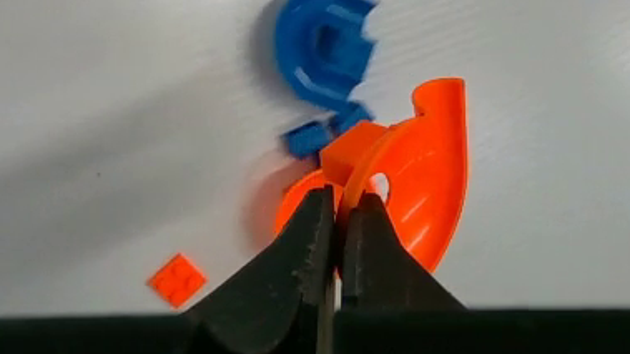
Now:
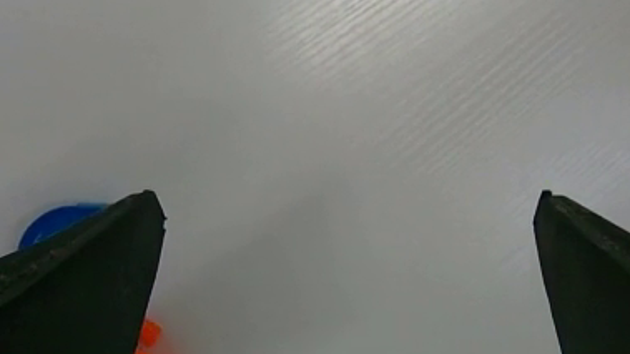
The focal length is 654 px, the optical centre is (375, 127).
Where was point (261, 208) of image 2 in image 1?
[501, 60]
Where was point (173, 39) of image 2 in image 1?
out of view
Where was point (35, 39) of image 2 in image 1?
out of view
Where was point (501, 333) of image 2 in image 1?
out of view
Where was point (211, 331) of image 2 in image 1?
hidden
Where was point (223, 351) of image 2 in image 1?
hidden
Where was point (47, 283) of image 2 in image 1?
on the gripper
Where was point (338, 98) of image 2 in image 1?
out of view
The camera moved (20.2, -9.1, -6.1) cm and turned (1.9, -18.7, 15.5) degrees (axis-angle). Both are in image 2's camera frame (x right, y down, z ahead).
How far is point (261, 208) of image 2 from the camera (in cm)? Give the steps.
Same point in image 1: (501, 60)
Lens distortion: small
Corrected for the turn = (501, 60) rotated by (-1.9, 18.7, -15.5) degrees = (719, 9)
Disparity in x = 719 - 261 = 458 px
Pixels from centre = 719 - 375 = 344 px
Depth = (focal length × move right - pixels from centre × move ahead) / disparity = (654 × 20.2 - 344 × (-6.1)) / 458 = (13210.8 - (-2098.4)) / 458 = 15309.2 / 458 = 33.4 cm
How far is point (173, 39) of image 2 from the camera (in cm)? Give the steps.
Same point in image 1: out of view, so can't triangulate
Estimated depth ≈ 32.1 cm
